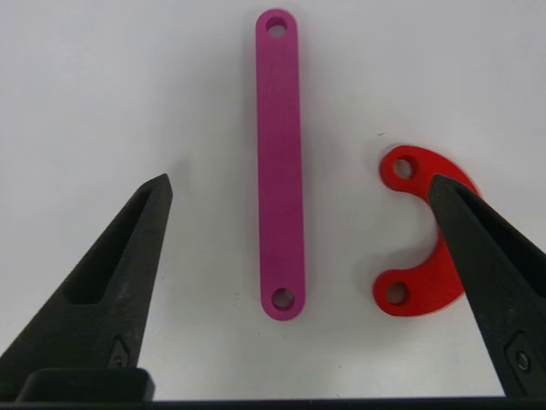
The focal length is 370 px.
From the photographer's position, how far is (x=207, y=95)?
0.164m

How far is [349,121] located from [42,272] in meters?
0.148

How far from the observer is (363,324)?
0.150m

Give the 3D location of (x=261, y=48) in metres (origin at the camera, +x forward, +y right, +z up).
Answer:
(0.157, -0.005, 0.067)

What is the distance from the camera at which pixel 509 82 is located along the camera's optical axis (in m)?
0.161

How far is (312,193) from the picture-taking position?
15.7 centimetres

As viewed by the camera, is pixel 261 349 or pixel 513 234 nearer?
pixel 513 234

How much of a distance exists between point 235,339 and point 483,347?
10.1 centimetres

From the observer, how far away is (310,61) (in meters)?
0.164

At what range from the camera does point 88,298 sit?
80mm

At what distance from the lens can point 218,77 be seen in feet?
0.539

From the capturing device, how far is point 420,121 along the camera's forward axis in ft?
0.524

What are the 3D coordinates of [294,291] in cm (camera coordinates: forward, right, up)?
(14.5, 0.8, -3.4)

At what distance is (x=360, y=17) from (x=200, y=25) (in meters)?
0.073

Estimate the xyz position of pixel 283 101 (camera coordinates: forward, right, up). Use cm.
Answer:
(15.4, 0.4, 4.4)

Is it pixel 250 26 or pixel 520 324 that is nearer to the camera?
pixel 520 324

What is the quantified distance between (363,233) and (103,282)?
0.105 meters

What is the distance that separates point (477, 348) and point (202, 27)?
18.3 centimetres

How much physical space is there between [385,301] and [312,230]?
0.040 metres

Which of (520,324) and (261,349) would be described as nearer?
(520,324)

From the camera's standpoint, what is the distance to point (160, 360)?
5.93 inches
